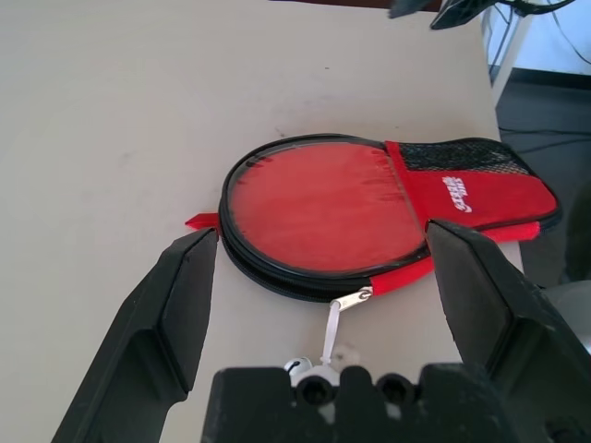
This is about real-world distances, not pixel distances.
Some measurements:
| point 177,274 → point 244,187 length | 9.6 inches. |
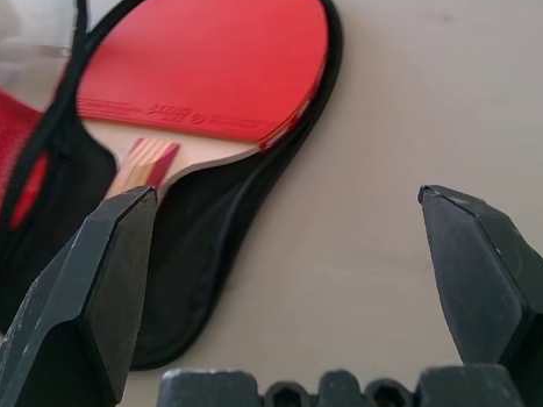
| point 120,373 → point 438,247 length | 3.0 inches. |
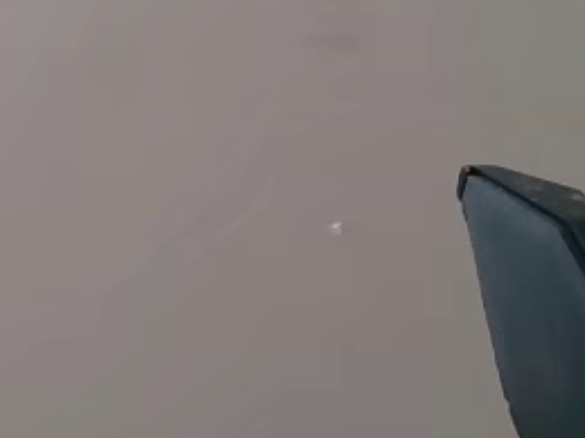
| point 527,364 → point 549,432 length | 0.4 inches. |
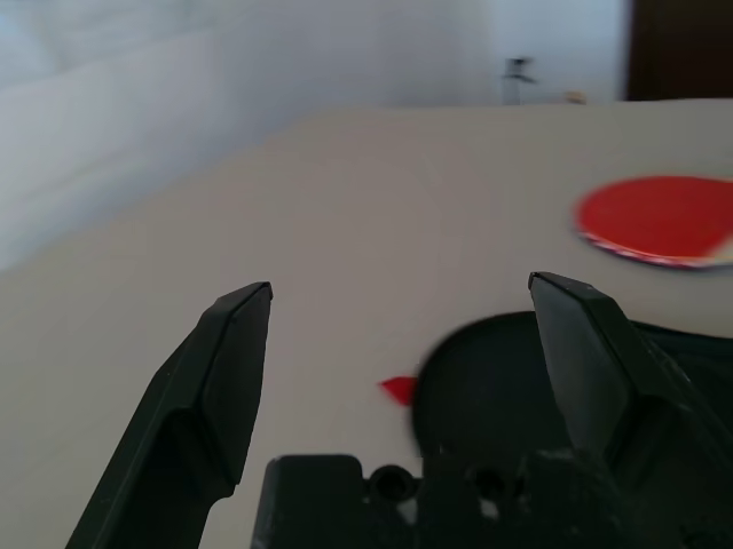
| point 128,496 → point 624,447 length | 3.2 inches. |
